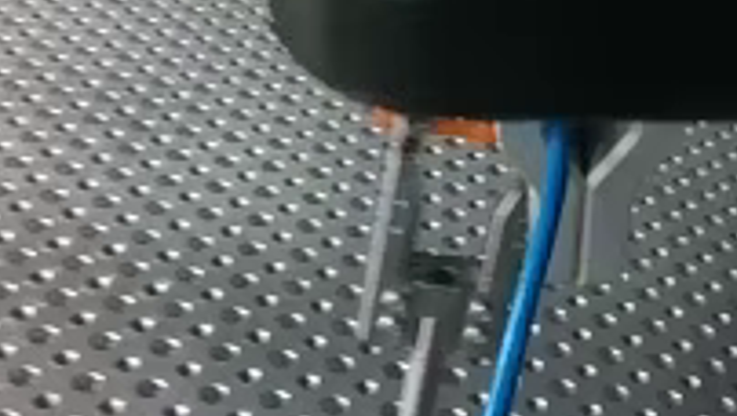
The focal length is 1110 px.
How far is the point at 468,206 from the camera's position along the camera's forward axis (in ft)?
1.578

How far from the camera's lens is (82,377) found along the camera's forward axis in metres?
0.380

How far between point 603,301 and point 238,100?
0.669 ft

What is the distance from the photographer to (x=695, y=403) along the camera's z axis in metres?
0.392

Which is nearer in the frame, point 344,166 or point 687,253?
point 687,253

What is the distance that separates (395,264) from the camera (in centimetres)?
23.6

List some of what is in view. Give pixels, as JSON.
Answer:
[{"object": "blue cable", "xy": [505, 374]}]

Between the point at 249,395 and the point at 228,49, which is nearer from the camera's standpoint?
the point at 249,395

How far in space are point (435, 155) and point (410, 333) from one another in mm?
274

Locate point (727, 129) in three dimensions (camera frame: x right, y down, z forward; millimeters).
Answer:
(188, -41, 565)

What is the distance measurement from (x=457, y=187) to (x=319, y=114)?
81 millimetres

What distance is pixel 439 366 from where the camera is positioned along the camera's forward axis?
25.3cm

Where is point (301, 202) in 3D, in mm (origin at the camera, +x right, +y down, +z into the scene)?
(-28, -2, 472)

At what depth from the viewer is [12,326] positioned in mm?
395

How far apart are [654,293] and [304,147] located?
0.170 m

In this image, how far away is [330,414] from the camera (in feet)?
1.237

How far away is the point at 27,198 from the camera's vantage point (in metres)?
0.455

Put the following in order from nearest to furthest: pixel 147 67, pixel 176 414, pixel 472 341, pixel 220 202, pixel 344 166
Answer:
pixel 176 414, pixel 472 341, pixel 220 202, pixel 344 166, pixel 147 67
